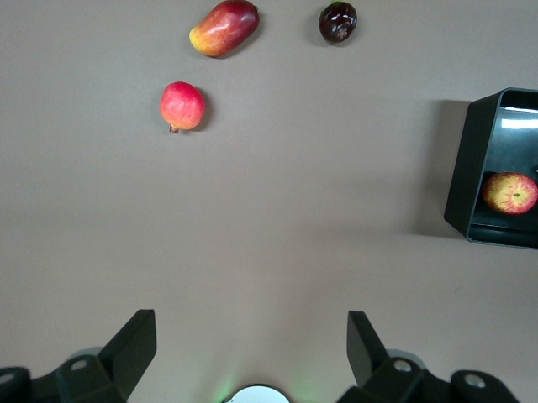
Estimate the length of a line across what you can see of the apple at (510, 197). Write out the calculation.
True size ≈ 7.2 cm
Edge pixels: (510, 172), (510, 214)
Size in pixels = 214 - 172 = 42 px
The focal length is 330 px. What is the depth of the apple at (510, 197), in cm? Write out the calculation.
Distance from the camera = focal length × true size / size in pixels = 330 × 7.2 / 42 = 56.6 cm
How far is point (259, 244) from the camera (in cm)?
65.4
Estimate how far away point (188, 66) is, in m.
0.589
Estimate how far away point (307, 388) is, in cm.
72.0
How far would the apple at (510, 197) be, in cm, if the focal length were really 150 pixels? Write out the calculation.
Distance from the camera = focal length × true size / size in pixels = 150 × 7.2 / 42 = 25.7 cm
